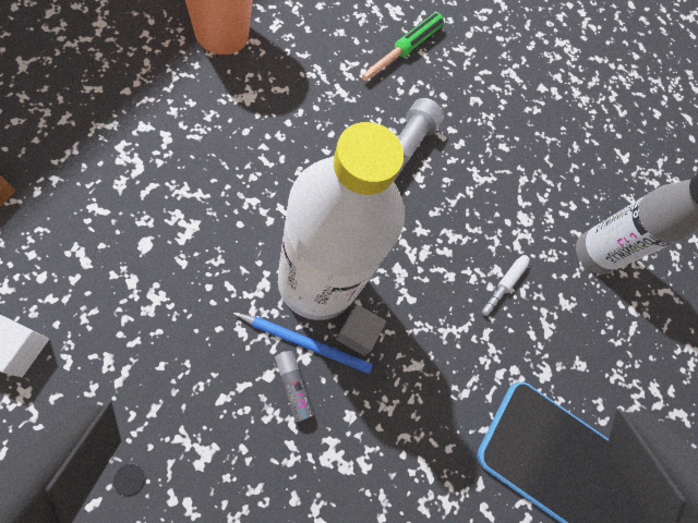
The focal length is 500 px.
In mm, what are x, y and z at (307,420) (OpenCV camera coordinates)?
(-31, 117, 368)

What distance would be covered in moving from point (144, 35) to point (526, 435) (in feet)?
1.551

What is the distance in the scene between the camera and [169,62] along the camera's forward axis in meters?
0.447

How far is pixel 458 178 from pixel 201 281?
24.6 centimetres

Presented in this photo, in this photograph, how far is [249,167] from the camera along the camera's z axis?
427 millimetres

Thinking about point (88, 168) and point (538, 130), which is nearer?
point (88, 168)

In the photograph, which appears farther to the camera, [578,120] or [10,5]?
[578,120]

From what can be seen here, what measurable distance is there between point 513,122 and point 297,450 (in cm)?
36.4

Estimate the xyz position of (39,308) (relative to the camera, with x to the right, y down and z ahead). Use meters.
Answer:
(-0.224, 0.034, 0.361)

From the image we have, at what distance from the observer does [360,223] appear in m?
0.246

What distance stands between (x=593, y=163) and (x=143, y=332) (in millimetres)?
440

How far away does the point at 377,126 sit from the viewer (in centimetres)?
22.5

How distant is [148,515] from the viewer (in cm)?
33.1

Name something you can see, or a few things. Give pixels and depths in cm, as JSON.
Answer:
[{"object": "cube", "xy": [17, 347], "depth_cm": 32.3}, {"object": "coin", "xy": [129, 479], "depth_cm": 33.4}, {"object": "block", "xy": [361, 330], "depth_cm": 37.1}, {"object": "plug", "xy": [507, 282], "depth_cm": 42.2}, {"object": "pen", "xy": [314, 345], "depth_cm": 37.9}, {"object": "phone", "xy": [556, 461], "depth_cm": 38.2}]

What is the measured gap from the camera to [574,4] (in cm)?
56.3

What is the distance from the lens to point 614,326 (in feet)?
1.439

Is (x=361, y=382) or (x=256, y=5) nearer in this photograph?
(x=361, y=382)

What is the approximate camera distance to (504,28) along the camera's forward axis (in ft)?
1.746
